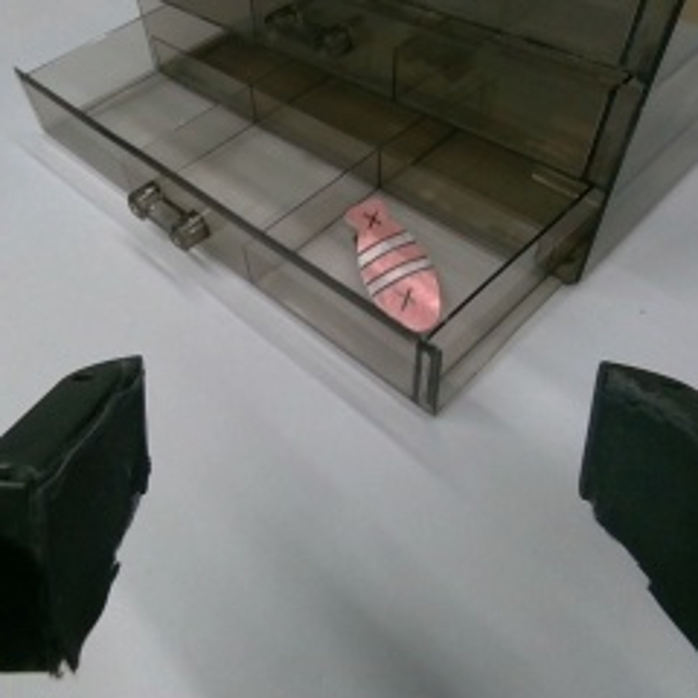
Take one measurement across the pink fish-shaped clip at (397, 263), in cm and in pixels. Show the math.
Physical size ≈ 2.3 cm
Opposite edges: (364, 281), (423, 251)
Size in the image = √((423 − 364)² + (281 − 251)²) = 66 px
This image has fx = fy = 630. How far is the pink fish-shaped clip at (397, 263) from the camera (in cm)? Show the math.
Depth = focal length × physical size / size in the image = 630 × 2.3 / 66 = 22.0 cm
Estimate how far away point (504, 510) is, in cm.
16.1
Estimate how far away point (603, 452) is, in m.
0.093
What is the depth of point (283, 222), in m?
0.225
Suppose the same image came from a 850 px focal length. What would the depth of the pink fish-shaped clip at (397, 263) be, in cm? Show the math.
Depth = focal length × physical size / size in the image = 850 × 2.3 / 66 = 29.6 cm
